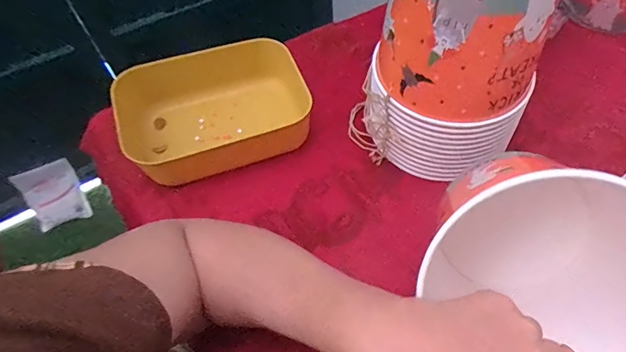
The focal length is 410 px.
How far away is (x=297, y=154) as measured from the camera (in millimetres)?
477

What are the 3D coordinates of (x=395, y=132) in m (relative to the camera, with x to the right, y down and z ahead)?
(0.085, -0.044, 0.416)

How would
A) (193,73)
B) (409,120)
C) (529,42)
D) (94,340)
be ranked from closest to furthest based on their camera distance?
(94,340) < (529,42) < (409,120) < (193,73)

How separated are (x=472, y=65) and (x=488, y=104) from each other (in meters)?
0.047

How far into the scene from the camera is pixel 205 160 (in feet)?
1.423

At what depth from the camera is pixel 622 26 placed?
0.552 m

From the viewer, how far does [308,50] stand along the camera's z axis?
0.584m

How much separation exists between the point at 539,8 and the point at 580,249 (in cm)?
20.2

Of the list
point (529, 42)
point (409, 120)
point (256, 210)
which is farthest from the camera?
point (256, 210)

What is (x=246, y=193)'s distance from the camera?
457 millimetres

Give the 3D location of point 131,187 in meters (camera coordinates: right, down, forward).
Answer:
(-0.230, 0.017, 0.569)

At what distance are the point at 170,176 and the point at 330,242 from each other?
0.176m

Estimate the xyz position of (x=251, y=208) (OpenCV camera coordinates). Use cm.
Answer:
(-6.2, 3.5, 44.3)

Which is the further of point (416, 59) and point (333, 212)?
point (333, 212)

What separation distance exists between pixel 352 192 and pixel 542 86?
0.287 meters

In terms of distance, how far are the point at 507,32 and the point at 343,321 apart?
243mm

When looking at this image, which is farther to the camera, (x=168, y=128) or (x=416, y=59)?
(x=168, y=128)

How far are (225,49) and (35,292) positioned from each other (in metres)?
0.362

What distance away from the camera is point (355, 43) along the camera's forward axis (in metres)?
0.574

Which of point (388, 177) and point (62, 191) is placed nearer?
point (388, 177)

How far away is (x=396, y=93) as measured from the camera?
386 mm

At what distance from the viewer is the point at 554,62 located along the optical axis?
52.6cm

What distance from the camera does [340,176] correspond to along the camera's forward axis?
456mm
